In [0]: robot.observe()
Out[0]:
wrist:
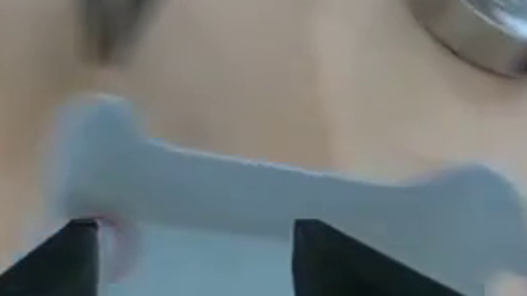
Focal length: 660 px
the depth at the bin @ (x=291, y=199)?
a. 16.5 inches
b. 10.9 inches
b.
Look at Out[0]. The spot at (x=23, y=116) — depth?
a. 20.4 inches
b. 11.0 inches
b.
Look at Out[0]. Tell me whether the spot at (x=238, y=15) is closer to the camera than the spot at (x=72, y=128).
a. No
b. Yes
a.
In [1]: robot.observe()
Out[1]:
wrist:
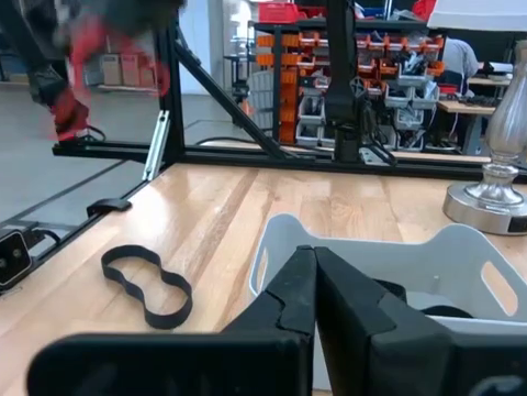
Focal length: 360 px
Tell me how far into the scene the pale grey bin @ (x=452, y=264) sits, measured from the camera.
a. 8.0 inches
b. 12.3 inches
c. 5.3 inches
b.
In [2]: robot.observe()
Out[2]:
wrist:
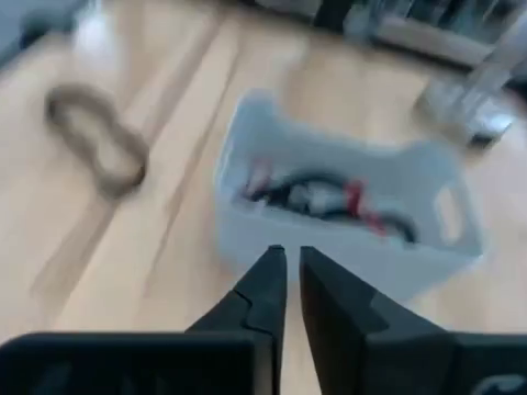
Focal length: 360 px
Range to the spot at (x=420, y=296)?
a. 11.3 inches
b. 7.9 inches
a.
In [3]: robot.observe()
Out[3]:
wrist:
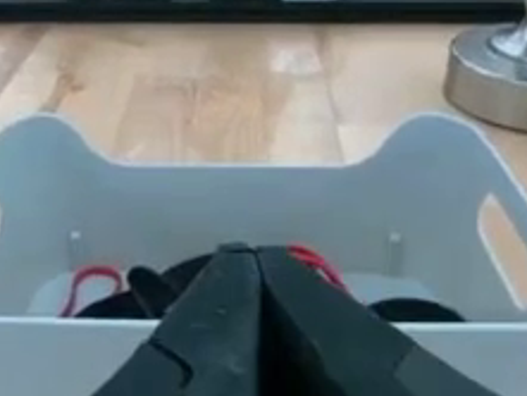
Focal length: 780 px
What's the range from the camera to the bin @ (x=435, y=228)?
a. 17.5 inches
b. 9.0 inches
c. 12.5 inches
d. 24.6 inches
c.
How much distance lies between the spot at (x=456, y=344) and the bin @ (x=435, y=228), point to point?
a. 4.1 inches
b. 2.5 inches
a.
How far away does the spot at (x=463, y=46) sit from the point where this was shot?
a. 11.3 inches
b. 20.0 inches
b.
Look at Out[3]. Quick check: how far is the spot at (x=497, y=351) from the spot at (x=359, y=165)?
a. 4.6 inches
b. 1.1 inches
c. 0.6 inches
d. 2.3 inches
a.
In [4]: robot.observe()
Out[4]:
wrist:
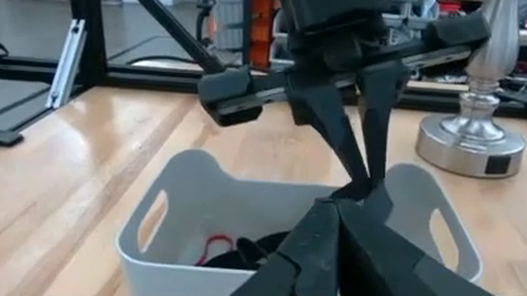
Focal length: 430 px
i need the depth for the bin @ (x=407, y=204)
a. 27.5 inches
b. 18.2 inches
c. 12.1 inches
c.
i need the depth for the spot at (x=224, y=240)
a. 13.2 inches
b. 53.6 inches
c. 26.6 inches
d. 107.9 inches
a.
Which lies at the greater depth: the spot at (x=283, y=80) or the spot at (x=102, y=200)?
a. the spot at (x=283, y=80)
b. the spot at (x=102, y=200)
b.
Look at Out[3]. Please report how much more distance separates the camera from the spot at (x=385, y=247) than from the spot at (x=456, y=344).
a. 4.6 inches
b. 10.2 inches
a.
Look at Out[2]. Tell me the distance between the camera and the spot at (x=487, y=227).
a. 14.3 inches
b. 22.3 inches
a.
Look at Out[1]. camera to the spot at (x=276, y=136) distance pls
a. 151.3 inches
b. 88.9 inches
b.
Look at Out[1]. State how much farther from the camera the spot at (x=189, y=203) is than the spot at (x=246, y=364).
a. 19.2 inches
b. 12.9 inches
a.
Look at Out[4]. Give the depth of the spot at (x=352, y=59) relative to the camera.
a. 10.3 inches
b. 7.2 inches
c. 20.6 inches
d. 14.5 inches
a.
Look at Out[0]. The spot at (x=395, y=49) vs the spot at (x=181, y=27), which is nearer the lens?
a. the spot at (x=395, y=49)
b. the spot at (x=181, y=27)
b.
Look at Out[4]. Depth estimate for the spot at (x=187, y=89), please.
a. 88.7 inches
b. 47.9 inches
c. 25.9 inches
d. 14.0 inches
c.
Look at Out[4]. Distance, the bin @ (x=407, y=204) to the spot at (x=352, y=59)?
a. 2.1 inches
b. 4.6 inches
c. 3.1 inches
b.
